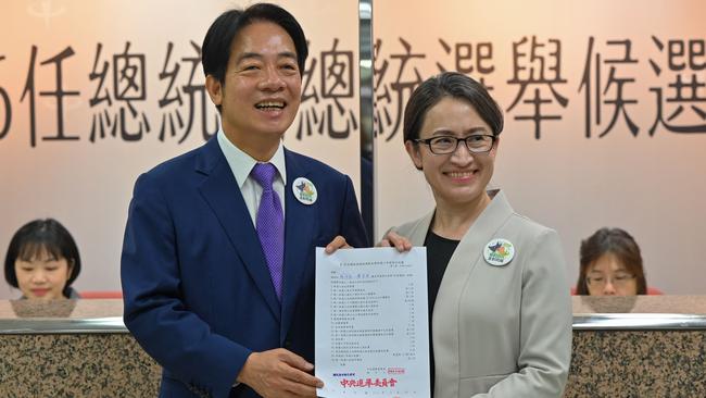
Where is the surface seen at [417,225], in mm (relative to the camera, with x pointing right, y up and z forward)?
(129, -53, 1736)

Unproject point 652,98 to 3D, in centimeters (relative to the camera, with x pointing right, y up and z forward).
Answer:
(152, 51, 445)

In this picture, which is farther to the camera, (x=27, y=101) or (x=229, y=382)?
(x=27, y=101)

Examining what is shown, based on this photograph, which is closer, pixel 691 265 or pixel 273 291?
pixel 273 291

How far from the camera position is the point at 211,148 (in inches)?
67.4

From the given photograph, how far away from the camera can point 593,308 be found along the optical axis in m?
1.98

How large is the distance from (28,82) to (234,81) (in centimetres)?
323

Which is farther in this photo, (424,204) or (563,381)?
(424,204)

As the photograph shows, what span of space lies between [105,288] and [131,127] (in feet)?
2.82

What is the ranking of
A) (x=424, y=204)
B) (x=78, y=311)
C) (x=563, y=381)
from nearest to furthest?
(x=563, y=381), (x=78, y=311), (x=424, y=204)

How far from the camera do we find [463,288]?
5.07 feet

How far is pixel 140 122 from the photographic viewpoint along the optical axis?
14.7ft

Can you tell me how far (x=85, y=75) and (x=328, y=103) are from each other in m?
1.26

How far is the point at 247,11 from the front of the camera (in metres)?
1.66

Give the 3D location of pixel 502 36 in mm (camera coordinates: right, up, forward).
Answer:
(750, 815, 4383)

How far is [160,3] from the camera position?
442cm

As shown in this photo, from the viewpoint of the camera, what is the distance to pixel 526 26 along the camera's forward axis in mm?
4379

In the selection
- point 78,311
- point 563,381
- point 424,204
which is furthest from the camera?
point 424,204

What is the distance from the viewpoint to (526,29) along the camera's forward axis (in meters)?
4.38

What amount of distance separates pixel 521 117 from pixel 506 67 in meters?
0.26

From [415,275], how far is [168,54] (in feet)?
10.5

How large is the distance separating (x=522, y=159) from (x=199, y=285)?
123 inches

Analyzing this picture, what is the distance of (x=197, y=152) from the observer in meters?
1.72
